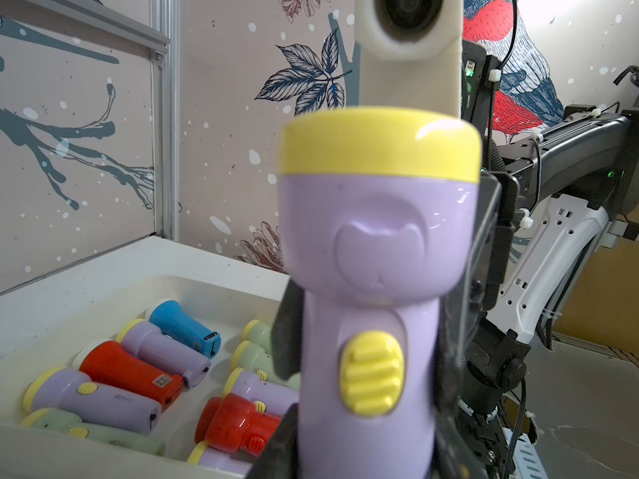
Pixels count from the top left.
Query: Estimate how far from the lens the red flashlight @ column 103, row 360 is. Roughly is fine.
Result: 341 mm
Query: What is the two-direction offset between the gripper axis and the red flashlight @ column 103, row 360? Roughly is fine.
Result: Left by 306 mm and down by 176 mm
